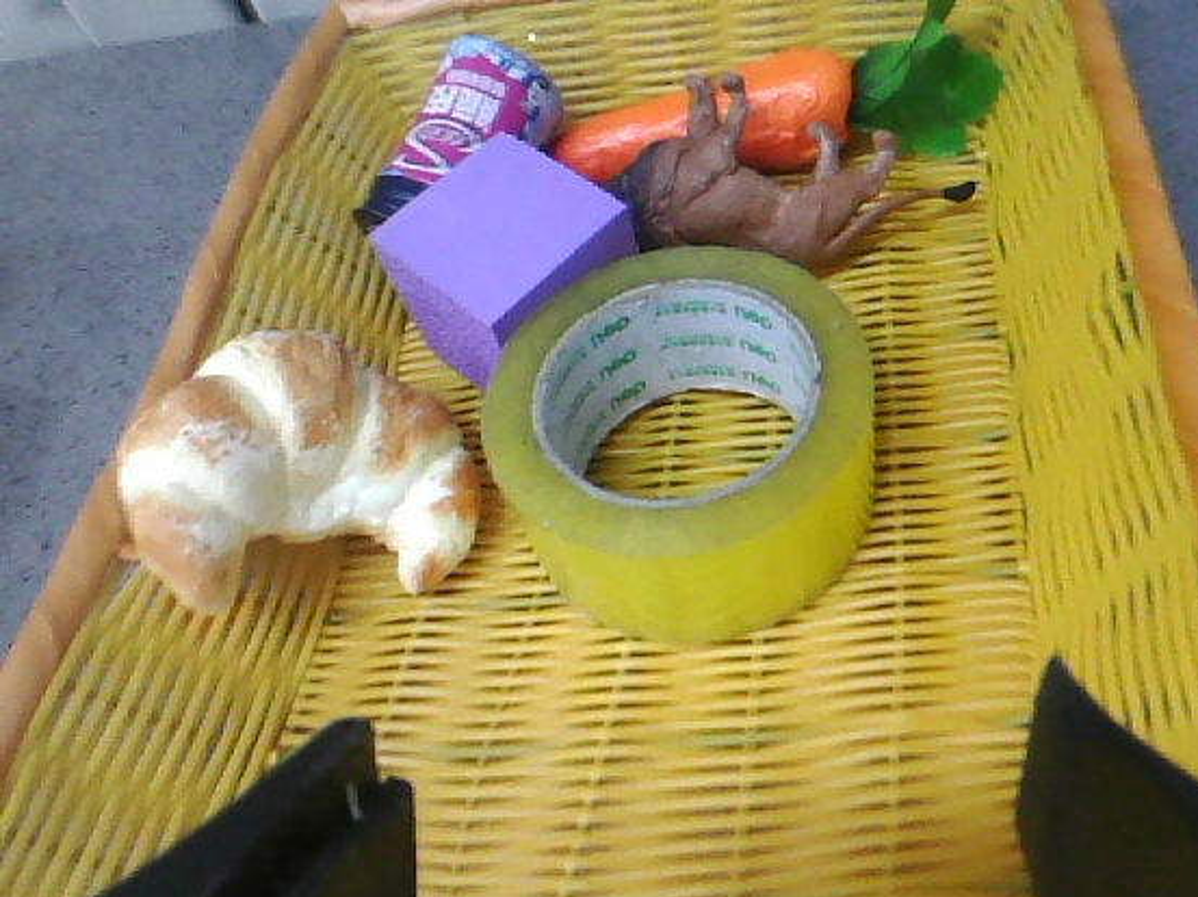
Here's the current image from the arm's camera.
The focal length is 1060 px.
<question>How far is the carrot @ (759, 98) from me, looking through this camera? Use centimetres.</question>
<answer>37.6 cm.</answer>
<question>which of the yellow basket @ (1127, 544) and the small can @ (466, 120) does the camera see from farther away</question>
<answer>The small can.</answer>
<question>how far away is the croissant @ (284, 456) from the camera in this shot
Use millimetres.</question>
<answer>301 mm.</answer>
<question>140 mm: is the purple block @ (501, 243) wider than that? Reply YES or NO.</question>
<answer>NO.</answer>
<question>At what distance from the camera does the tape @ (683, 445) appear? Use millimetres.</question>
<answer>352 mm.</answer>
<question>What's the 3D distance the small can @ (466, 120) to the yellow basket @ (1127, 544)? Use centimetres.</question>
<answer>25.4 cm.</answer>
